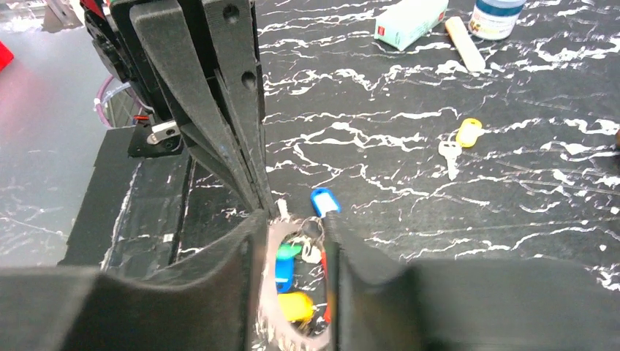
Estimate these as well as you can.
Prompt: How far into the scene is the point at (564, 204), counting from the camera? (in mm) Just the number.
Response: 323

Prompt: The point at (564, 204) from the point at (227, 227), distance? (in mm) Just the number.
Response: 352

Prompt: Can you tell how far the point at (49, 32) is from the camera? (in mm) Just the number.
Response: 602

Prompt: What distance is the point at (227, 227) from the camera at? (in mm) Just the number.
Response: 338

